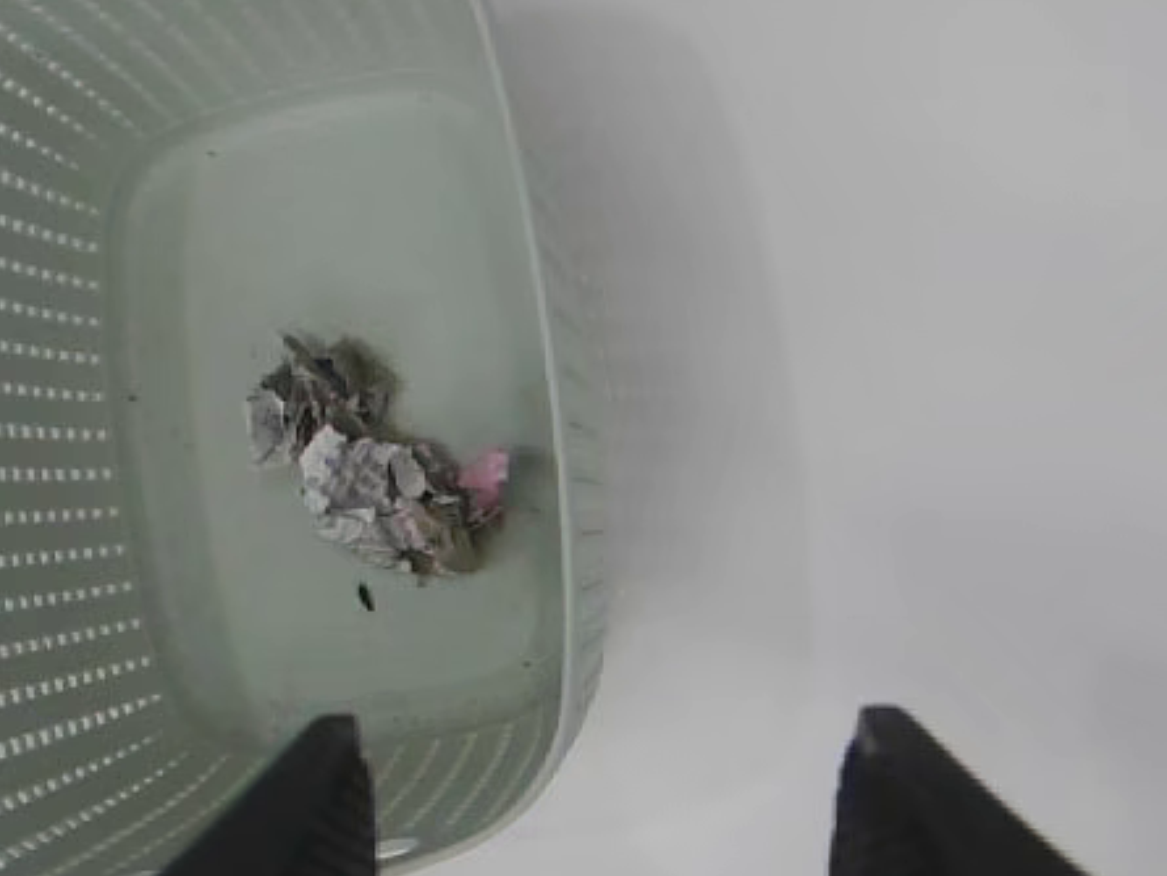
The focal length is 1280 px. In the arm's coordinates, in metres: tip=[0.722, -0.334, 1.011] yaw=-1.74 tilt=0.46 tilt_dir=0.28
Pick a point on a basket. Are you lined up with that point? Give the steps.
Basket: at (140, 158)
Going straight down, the gripper lands at: (753, 559)
Offset right in the image ≈ -0.172 m
Offset up in the image ≈ 0.111 m
Image right, in the arm's axes = (cos(yaw), sin(yaw)) = (cos(-1.74), sin(-1.74)) = (-0.168, -0.986)
Image up, in the arm's axes = (-sin(yaw), cos(yaw)) = (0.986, -0.168)
Move = offset right × image right + offset up × image up = -0.172 × (-0.168, -0.986) + 0.111 × (0.986, -0.168) = (0.138, 0.151) m
Goal = tip + move = (0.722, -0.334) + (0.138, 0.151) = (0.860, -0.183) m
Distance to move = √(0.138² + 0.151²) = 0.205 m
Lined up (within 0.02 m)? 0.205 ≥ 0.02, so no
